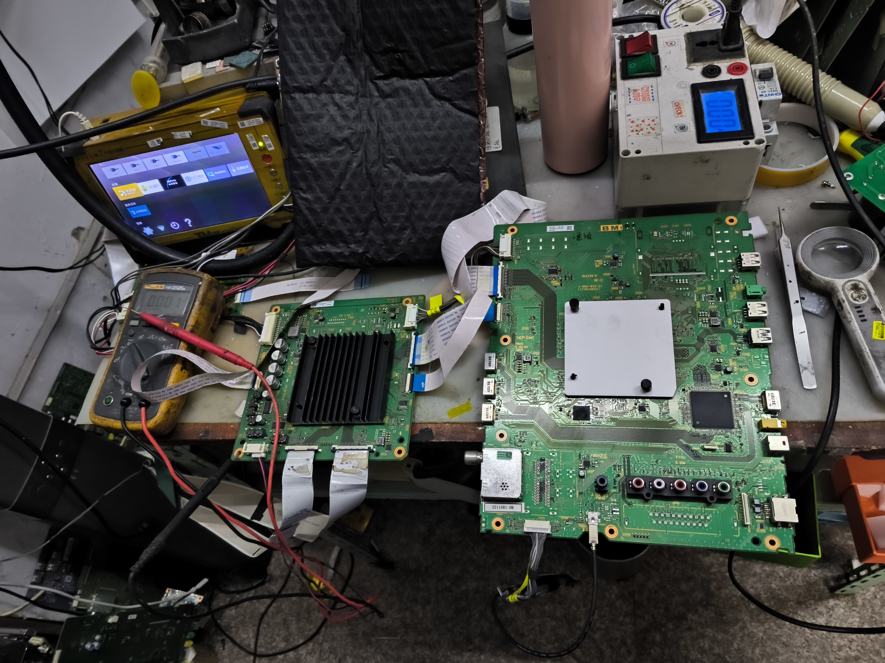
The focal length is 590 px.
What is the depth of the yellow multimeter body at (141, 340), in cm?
59.7
